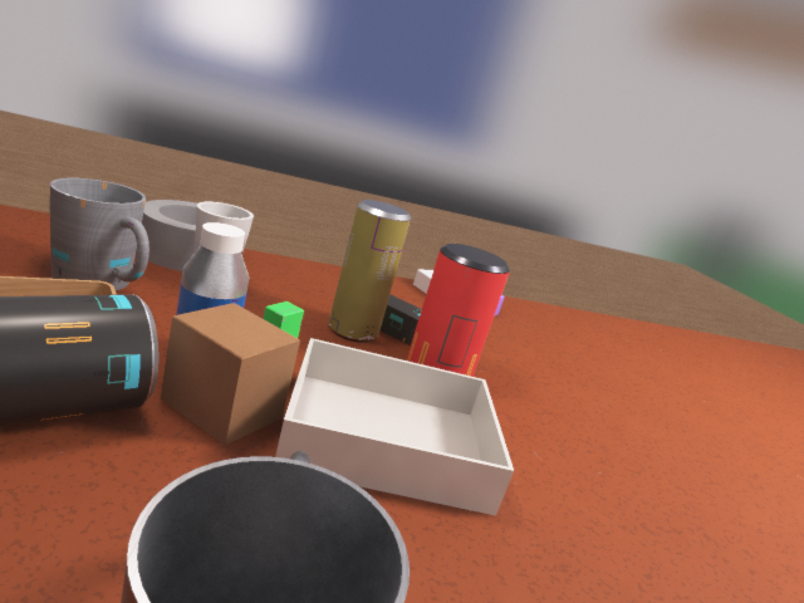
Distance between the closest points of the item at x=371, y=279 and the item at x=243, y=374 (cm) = 14.9
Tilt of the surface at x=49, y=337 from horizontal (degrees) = 43
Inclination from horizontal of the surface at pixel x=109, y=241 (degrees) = 86
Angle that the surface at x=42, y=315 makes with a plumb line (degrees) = 70
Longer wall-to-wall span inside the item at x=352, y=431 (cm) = 14.4
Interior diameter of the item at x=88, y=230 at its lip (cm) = 7.1
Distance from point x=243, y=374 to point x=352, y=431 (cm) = 10.2
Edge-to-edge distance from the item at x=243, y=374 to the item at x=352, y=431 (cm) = 0.4
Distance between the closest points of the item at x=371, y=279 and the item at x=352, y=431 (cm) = 9.0
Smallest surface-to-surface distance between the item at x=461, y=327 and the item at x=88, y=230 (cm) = 24.8
